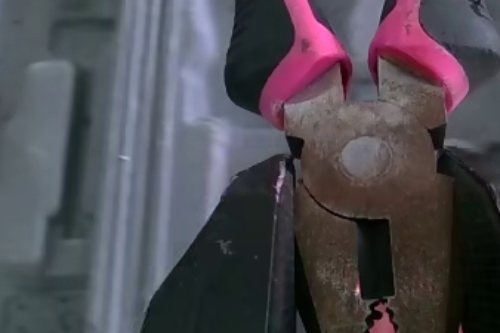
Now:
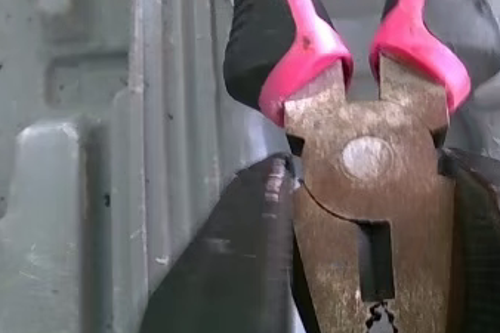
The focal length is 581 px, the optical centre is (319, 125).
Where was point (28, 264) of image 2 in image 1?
[27, 154]
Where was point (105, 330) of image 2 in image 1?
[77, 210]
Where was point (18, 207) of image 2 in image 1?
[24, 115]
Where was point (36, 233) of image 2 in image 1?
[35, 133]
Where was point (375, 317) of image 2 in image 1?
moved
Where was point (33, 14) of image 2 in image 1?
out of view
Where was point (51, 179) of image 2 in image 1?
[50, 98]
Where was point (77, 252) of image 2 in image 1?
[63, 150]
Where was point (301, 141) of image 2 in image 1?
on the gripper
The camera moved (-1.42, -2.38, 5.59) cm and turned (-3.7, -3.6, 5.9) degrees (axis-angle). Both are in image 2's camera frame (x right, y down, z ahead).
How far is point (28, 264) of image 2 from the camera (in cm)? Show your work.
Same point in image 1: (27, 154)
Lens distortion: small
With the camera's turn undone = (27, 154) rotated by (3.7, 3.6, -5.9) degrees = (74, 143)
Shift in y = 143 − 264 = -121 px
Pixels from centre = 143 − 125 = 18 px
Depth = (focal length × move down − pixels from centre × move ahead) / shift = (581 × (-2.38) − 18 × 5.59) / (-121) = (-1382.78 − 100.62) / (-121) = -1483.4 / (-121) = 12.3 cm
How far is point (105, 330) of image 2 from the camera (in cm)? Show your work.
Same point in image 1: (77, 210)
Lens distortion: small
With the camera's turn undone = (77, 210) rotated by (3.7, 3.6, -5.9) degrees = (128, 192)
Shift in y = 192 − 330 = -138 px
Pixels from centre = 192 − 125 = 67 px
Depth = (focal length × move down − pixels from centre × move ahead) / shift = (581 × (-2.38) − 67 × 5.59) / (-138) = (-1382.78 − 374.53) / (-138) = -1757.31 / (-138) = 12.7 cm
